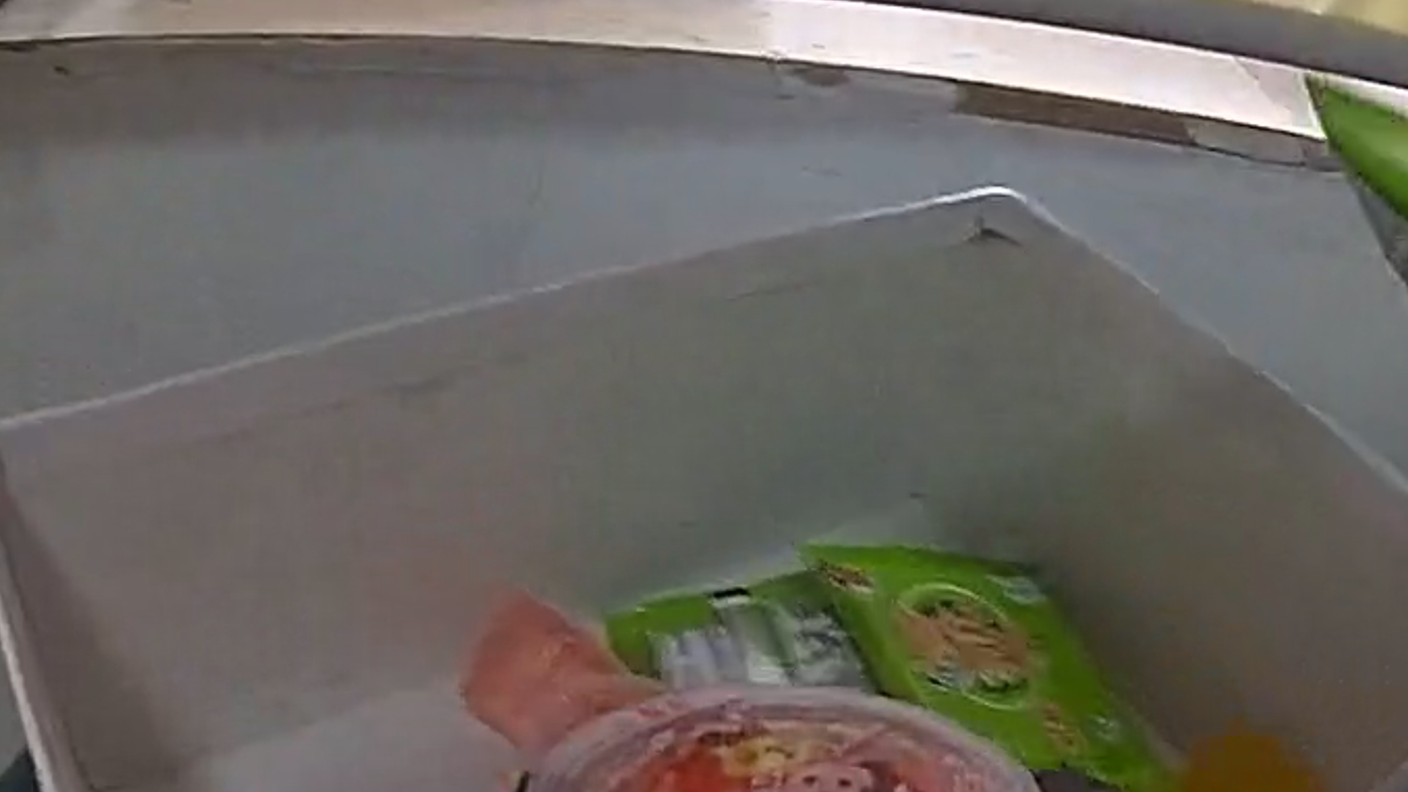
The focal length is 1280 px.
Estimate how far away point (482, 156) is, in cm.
40.1
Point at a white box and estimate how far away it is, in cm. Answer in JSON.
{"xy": [208, 477], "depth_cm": 25.7}
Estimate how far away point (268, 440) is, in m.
0.26
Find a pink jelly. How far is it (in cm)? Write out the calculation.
Location: (529, 664)
Edge pixels: (493, 733), (598, 629)
Size in pixels = √((598 − 493)² + (733 − 629)²) = 148 px
Real size ≈ 3.8 cm
Distance = focal length × real size ÷ size in pixels = 1280 × 3.8 ÷ 148 = 32.9 cm
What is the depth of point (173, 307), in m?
0.41
